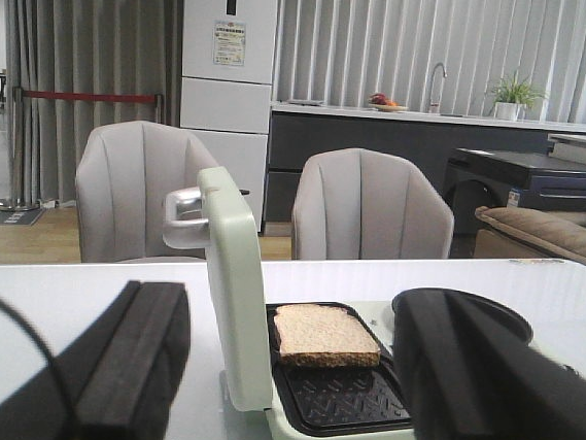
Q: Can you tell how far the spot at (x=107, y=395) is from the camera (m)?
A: ~0.077 m
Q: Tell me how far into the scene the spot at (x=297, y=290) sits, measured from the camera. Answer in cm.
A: ~85.9 cm
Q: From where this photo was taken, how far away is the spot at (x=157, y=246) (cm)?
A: ~179.1 cm
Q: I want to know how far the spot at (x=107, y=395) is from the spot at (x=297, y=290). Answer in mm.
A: ~788 mm
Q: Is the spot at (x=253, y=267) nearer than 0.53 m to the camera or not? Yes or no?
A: yes
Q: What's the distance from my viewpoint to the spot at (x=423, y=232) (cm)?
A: ~146.7 cm
